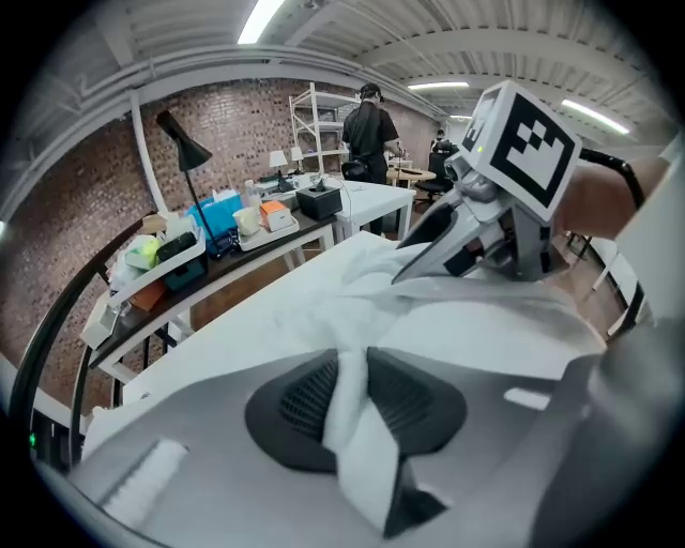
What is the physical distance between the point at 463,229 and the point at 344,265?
292mm

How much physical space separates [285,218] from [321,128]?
2611 mm

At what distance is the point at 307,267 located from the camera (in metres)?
0.393

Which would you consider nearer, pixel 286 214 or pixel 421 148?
pixel 286 214

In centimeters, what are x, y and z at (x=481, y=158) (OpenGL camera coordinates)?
(9.2, 7.6, -7.9)

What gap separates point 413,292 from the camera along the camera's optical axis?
144 millimetres

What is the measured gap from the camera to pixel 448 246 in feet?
0.381

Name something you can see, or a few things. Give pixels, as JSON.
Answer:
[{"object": "white pillowcase", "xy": [360, 439]}]

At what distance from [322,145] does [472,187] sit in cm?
330.5

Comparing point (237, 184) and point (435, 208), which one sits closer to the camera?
point (435, 208)

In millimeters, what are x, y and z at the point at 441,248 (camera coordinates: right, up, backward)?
(78, 18, -122)

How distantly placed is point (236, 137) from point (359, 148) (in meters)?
1.896

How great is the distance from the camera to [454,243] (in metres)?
0.112

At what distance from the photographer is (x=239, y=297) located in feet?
4.535

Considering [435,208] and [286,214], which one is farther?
[286,214]

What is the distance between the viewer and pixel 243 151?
1761mm

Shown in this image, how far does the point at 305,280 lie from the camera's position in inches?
13.90

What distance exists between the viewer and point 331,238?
730 mm
